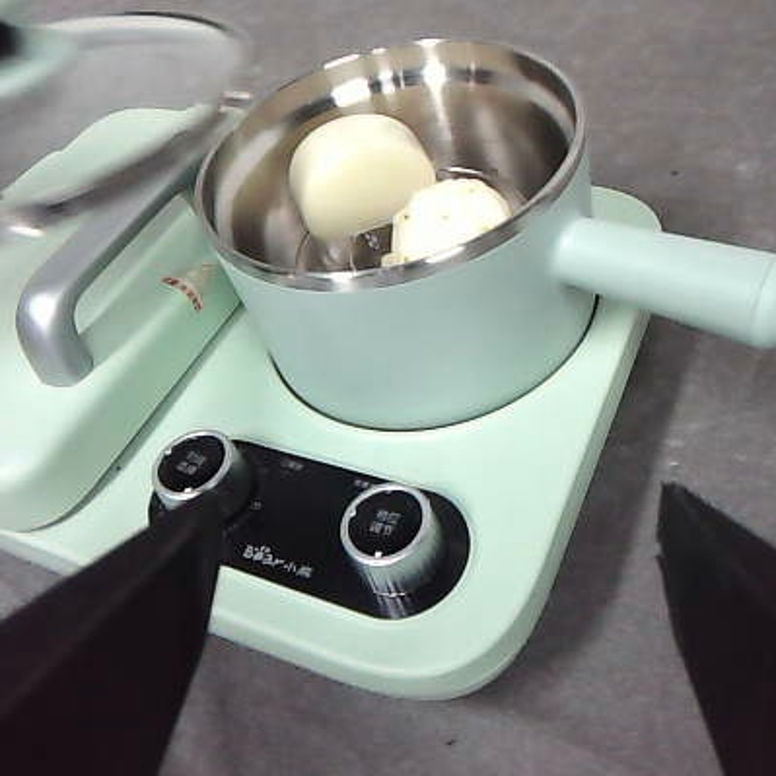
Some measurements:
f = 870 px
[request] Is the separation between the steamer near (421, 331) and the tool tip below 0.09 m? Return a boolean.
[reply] false
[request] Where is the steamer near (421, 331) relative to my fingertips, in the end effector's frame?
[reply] 0.006 m left, 0.049 m down and 0.182 m forward
